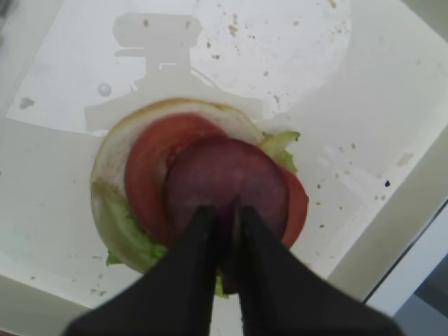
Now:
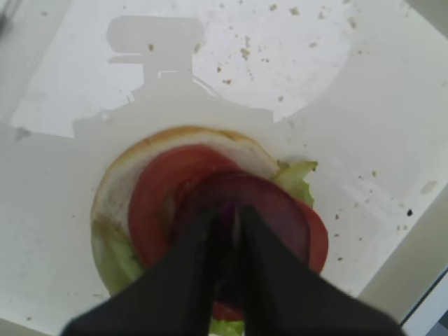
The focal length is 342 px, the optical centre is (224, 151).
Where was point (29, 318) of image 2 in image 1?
[32, 278]
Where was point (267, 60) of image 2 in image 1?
[253, 37]
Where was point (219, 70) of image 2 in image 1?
[209, 45]
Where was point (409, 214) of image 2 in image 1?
[386, 185]
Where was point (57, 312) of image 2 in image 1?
[59, 272]
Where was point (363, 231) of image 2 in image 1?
[343, 200]
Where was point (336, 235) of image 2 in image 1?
[318, 203]
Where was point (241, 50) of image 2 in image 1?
[229, 26]
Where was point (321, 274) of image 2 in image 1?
[304, 241]
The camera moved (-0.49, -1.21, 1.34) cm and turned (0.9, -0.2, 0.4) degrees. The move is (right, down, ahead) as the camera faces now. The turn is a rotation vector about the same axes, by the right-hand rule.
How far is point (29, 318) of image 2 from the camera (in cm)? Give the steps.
In image 1: (32, 278)
Lens distortion: small
With the camera's turn undone = (32, 278) rotated by (-0.9, 0.2, -0.4) degrees = (33, 285)
Shift in y = 285 − 318 = -33 px
Pixels from centre = 285 − 151 = 134 px
Depth = (focal length × move down − pixels from centre × move ahead) ÷ shift = (342 × (-1.21) − 134 × 1.34) ÷ (-33) = (-413.82 − 179.56) ÷ (-33) = -593.38 ÷ (-33) = 18.0 cm
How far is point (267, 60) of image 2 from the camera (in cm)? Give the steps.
In image 1: (253, 37)
Lens distortion: small
With the camera's turn undone = (253, 37) rotated by (-0.9, 0.2, -0.4) degrees = (253, 43)
Shift in y = 43 − 60 = -17 px
Pixels from centre = 43 − 151 = -108 px
Depth = (focal length × move down − pixels from centre × move ahead) ÷ shift = (342 × (-1.21) − (-108) × 1.34) ÷ (-17) = (-413.82 − (-144.72)) ÷ (-17) = -269.1 ÷ (-17) = 15.8 cm
